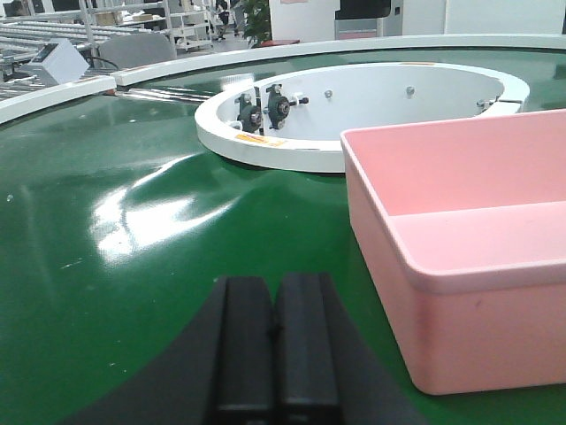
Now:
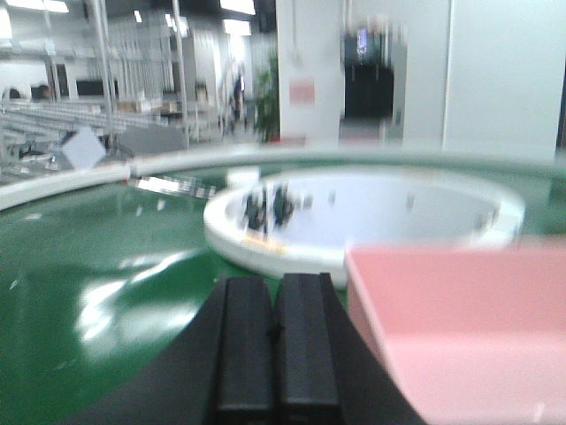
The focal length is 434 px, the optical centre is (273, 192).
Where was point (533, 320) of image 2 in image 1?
[537, 189]
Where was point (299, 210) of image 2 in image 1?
[295, 107]
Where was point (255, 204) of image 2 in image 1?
[248, 103]
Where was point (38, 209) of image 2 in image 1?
[25, 125]
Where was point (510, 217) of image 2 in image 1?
[514, 98]
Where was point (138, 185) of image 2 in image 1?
[127, 94]
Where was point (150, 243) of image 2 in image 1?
[146, 149]
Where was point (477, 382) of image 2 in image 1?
[479, 251]
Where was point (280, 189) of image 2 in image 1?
[275, 87]
